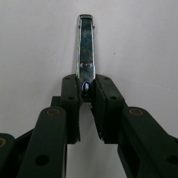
The surface at (109, 52) sits 11.0 cm from the camera.
From the viewpoint of this photo, the metal clip at (86, 46) is 9.6 cm away.
The depth of the surface at (76, 107) is 7.1 cm.
Along the camera's viewing axis, the surface at (168, 105) is 11.9 cm out.
The surface at (43, 96) sits 10.8 cm from the camera.
The surface at (142, 71) has a depth from the camera of 11.4 cm.
The estimated depth of the surface at (96, 64) from the camera is 10.9 cm.
